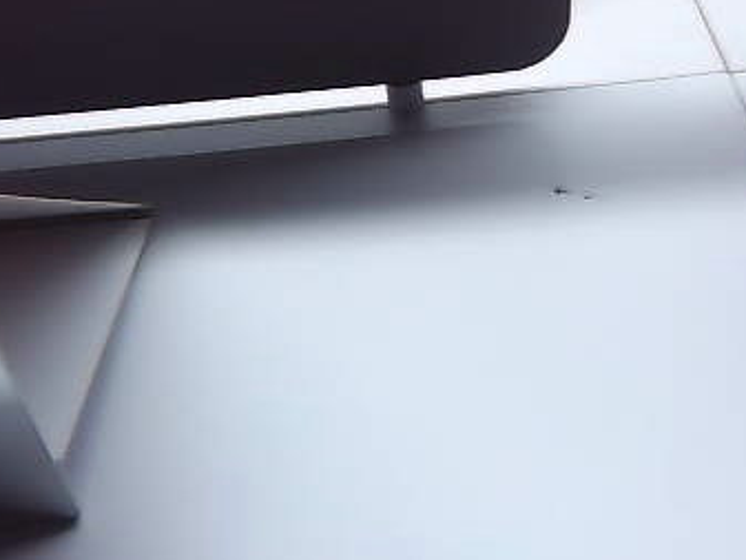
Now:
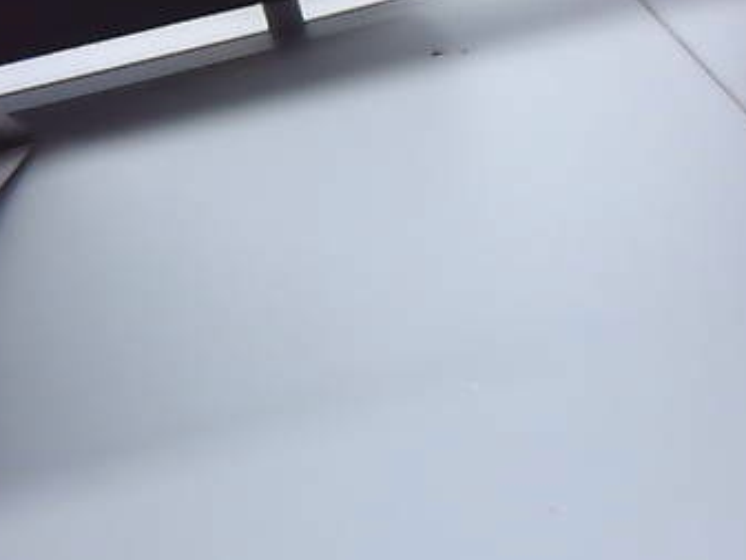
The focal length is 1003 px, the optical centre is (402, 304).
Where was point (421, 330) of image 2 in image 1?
out of view
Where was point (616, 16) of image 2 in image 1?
[745, 184]
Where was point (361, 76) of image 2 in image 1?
[482, 202]
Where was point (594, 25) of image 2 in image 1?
[722, 191]
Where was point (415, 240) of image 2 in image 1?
[529, 462]
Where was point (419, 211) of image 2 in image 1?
[534, 422]
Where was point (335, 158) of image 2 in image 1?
[453, 319]
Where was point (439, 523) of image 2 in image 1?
out of view
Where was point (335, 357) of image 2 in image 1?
out of view
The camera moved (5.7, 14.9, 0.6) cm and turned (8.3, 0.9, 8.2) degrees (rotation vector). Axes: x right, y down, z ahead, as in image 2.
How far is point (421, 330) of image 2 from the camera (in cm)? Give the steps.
In image 1: out of view, so can't triangulate
Estimated depth ≈ 36.3 cm
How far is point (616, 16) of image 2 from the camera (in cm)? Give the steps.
In image 1: (745, 184)
Lens distortion: small
With the camera's turn undone = (745, 184) rotated by (-8.3, -0.9, -8.2) degrees = (714, 284)
Parallax in y = 284 - 16 = 268 px
Pixels from centre = 284 - 304 = -20 px
Depth = (focal length * move down - pixels from centre * move ahead) / parallax = (1003 * 14.9 - (-20) * 0.6) / 268 = (14944.7 - (-12)) / 268 = 14956.7 / 268 = 55.8 cm
